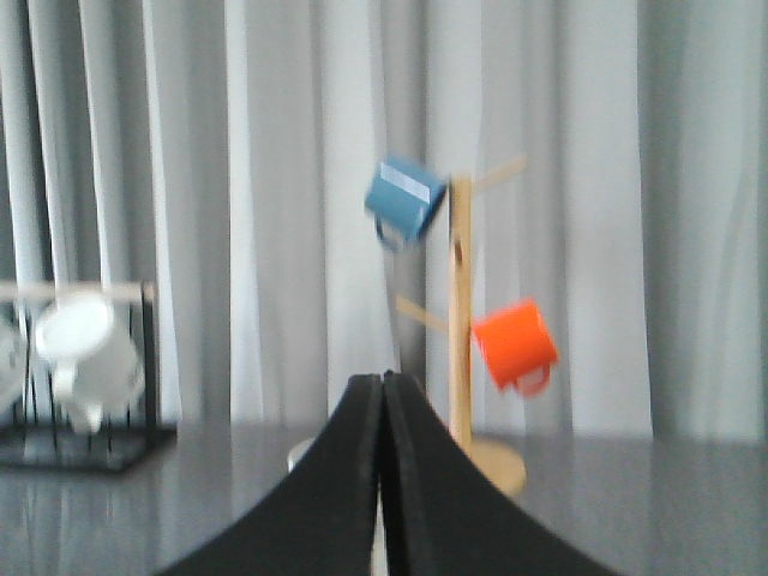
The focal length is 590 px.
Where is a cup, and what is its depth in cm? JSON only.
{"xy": [519, 351], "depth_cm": 58.0}
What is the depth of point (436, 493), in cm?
7.3
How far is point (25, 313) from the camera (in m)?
0.706
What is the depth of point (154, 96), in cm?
77.5
